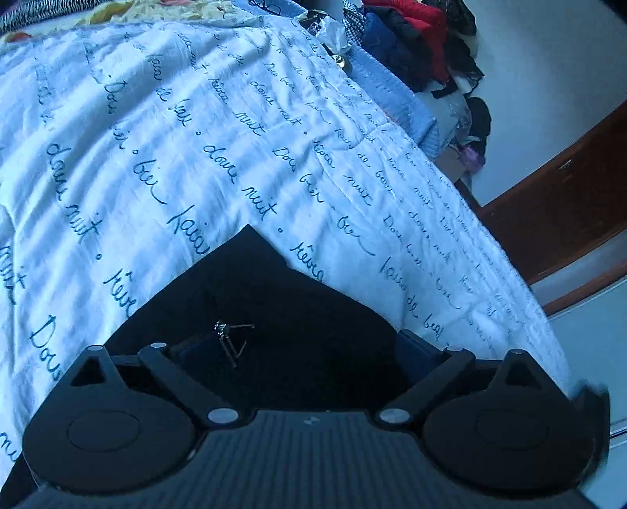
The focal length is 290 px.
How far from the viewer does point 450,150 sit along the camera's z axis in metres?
1.661

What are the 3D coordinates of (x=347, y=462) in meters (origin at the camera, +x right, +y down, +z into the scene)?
(0.007, 0.038, 0.047)

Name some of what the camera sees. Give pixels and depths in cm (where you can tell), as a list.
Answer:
- small metal clasp [221,327]
- folded light blue knit blanket [392,93]: 71.3 cm

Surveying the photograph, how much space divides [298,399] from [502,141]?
2.271 m

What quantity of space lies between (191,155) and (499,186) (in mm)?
2322

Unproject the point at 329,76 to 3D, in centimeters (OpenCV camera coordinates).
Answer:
(3.3, -35.5, 47.9)

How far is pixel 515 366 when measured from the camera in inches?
3.01

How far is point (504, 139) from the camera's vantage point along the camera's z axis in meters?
1.669

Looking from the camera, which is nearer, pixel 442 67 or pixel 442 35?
pixel 442 35

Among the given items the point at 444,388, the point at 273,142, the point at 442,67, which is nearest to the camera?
the point at 444,388

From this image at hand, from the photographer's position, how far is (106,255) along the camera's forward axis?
0.531ft

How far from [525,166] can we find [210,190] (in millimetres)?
2315

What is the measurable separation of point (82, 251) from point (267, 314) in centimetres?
14.0

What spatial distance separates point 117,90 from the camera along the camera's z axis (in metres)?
0.196

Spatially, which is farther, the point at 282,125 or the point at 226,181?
the point at 282,125

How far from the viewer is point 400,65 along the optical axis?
1216 mm

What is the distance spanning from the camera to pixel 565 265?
1.725 metres

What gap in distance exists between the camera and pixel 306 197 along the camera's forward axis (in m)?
0.284
